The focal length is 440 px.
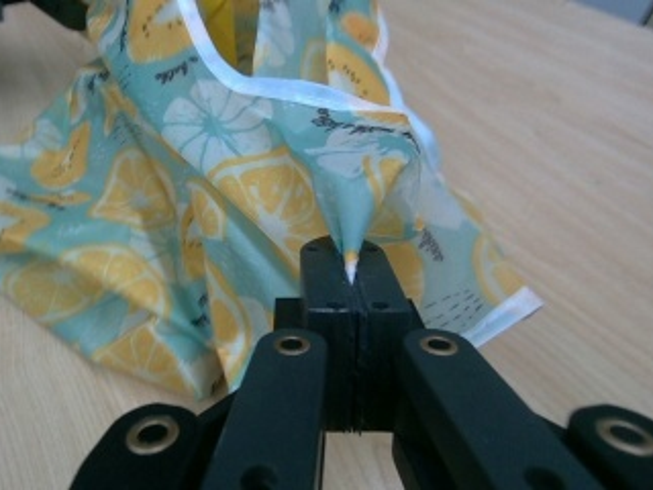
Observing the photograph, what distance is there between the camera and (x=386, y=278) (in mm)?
94

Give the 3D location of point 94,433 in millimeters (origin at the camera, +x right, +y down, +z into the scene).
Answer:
(-89, 73, 164)

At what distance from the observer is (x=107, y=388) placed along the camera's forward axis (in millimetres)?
176

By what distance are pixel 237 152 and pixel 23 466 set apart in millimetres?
139

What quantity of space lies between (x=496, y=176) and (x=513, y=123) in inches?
2.59

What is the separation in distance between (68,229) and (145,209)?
0.035 m

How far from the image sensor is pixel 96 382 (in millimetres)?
177

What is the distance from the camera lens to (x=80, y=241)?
0.185 metres

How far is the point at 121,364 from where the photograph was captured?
0.173 m

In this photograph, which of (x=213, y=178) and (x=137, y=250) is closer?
(x=213, y=178)

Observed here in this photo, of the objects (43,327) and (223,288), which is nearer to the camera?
(223,288)

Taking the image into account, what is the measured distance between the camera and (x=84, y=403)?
171 millimetres

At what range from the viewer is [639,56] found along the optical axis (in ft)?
1.317

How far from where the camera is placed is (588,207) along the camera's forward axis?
10.46 inches

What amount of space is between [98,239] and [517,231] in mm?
213

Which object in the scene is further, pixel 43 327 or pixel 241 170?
pixel 43 327

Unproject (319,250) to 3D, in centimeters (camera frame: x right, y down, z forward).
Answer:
(-0.2, 0.1, 11.4)

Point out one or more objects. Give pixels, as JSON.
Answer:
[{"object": "cloth", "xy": [205, 184]}]
